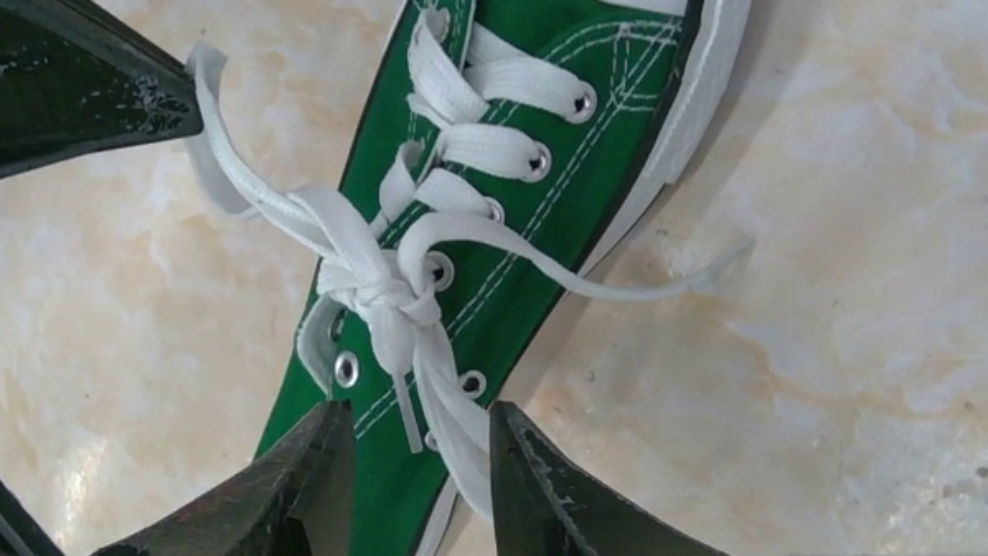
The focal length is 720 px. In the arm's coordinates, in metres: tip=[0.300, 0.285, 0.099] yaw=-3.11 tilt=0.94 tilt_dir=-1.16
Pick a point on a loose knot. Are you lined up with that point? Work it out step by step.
Loose knot: at (390, 297)
Where the gripper would land, going straight down: (461, 402)
Error right in the picture ≈ -0.010 m
Error up in the picture ≈ 0.024 m
Picture right, in the arm's axes = (cos(yaw), sin(yaw)) = (cos(-3.11), sin(-3.11)) = (-1.000, -0.032)
Picture up, in the arm's axes = (-sin(yaw), cos(yaw)) = (0.032, -1.000)
Move = error right × picture right + error up × picture up = -0.010 × (-1.000, -0.032) + 0.024 × (0.032, -1.000) = (0.011, -0.024) m
New position = tip + move = (0.300, 0.285) + (0.011, -0.024) = (0.311, 0.261) m
Length of the move = √(0.011² + (-0.024)²) = 0.026 m
Lined up (within 0.02 m)? 0.026 ≥ 0.02, so no
